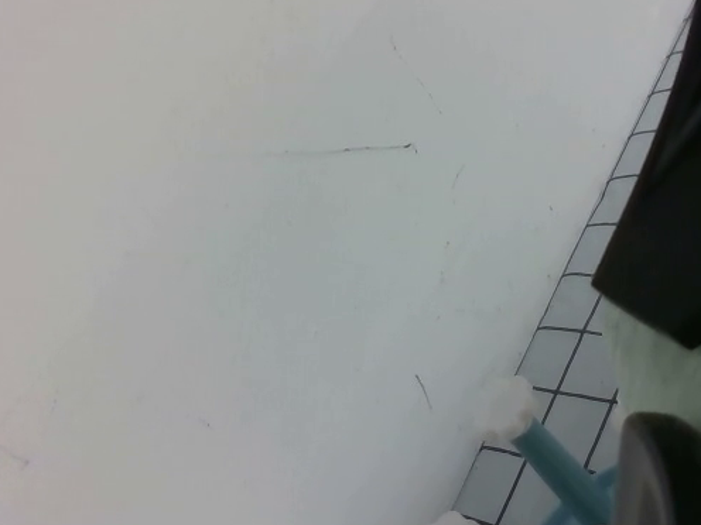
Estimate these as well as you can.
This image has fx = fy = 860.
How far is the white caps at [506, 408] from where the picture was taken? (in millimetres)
418
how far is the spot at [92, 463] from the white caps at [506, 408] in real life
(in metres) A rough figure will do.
0.20
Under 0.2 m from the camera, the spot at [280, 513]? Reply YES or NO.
NO
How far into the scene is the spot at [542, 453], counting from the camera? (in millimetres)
419
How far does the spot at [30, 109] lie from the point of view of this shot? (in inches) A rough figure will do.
16
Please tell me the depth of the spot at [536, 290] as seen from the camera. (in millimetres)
672
